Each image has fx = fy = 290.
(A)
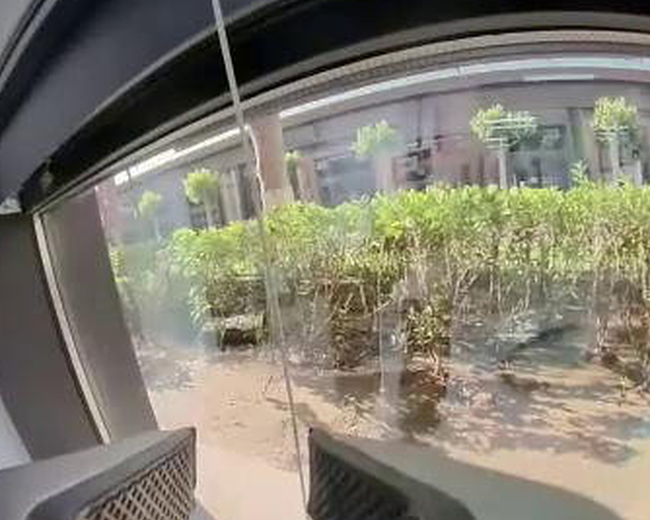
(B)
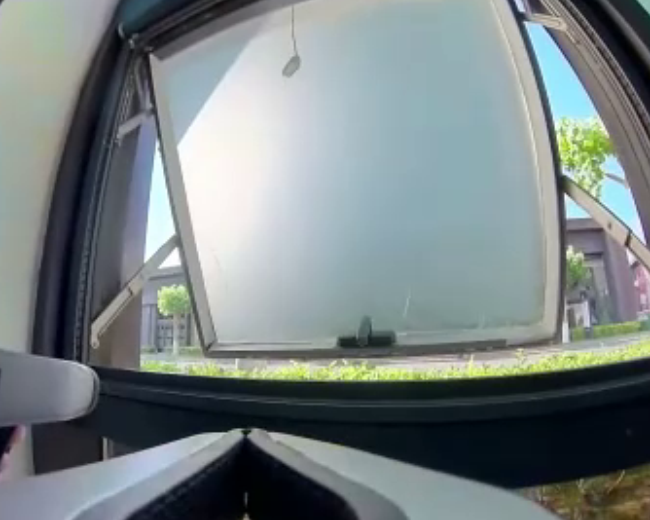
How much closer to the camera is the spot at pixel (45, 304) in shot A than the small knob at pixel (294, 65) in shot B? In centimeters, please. 27.7
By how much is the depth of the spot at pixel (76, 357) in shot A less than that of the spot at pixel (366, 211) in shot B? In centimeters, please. 25.6
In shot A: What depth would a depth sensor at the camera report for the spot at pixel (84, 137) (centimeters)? 18.9
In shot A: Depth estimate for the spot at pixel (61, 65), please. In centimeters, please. 11.6
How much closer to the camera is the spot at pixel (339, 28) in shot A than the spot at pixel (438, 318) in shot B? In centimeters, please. 47.0
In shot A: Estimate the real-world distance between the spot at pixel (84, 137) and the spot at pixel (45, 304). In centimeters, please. 28.9
